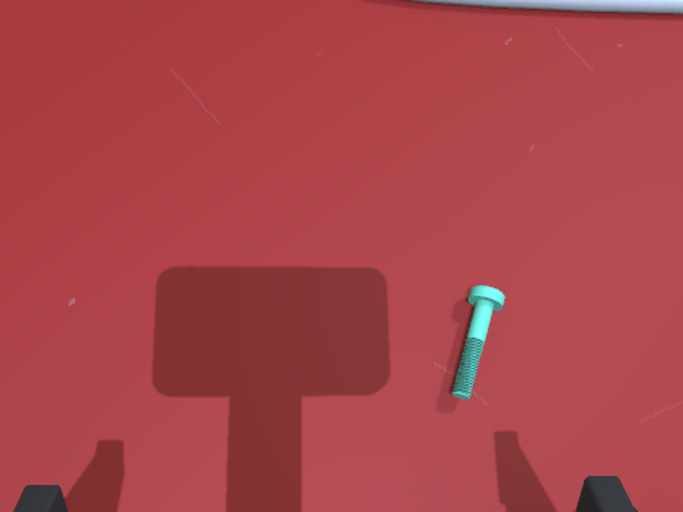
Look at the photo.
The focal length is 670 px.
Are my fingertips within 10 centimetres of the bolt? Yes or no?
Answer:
yes
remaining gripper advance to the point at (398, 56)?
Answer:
Roughly 13.9 centimetres ahead of the tips.
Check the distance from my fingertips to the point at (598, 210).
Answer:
13.2 centimetres from the fingertips.
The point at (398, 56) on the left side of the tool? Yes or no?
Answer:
no
